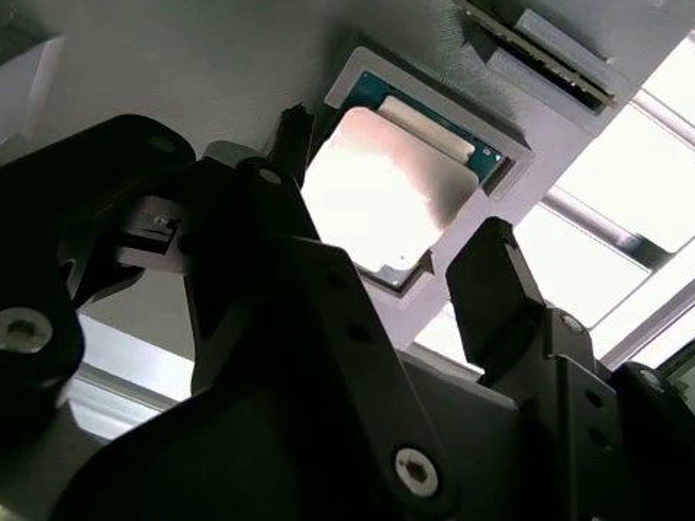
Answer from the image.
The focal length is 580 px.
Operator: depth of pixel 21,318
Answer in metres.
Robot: About 0.067 metres from the camera.
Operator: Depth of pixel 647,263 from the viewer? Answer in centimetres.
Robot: About 20.2 centimetres.
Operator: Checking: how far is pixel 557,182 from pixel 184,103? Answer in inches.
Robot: approx 4.6 inches
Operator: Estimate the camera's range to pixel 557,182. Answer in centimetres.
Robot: Approximately 18.3 centimetres.
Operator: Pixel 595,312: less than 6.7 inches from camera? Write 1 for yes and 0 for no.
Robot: 0
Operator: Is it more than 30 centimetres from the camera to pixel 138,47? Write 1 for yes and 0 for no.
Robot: 0
